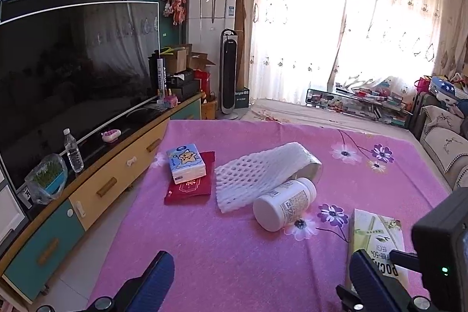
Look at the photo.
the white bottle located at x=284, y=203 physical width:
4.9 cm
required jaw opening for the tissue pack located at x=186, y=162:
5.2 cm
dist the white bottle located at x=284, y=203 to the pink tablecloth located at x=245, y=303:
12.3 cm
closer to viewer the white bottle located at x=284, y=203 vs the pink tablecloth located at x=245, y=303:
The pink tablecloth
